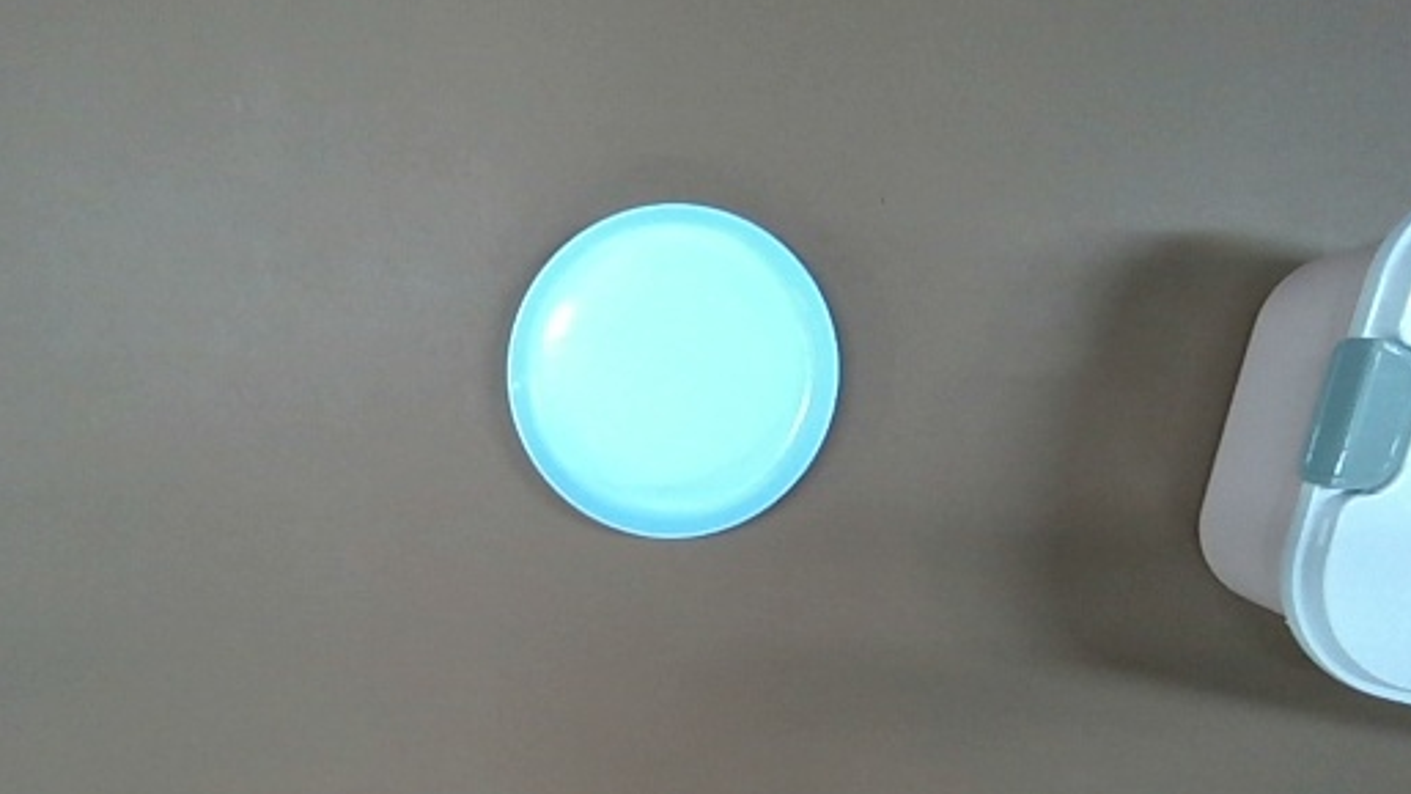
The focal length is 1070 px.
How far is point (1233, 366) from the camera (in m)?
0.607
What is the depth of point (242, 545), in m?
0.640
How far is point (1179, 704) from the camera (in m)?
0.638
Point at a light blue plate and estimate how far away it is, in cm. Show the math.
Pixel: (673, 361)
Opposite edges: (673, 204), (673, 537)
Size in pixels = 537 - 204 = 333 px
Physical size ~ 18.6 cm
Depth = focal length * physical size / size in pixels = 1070 * 18.6 / 333 = 59.8 cm
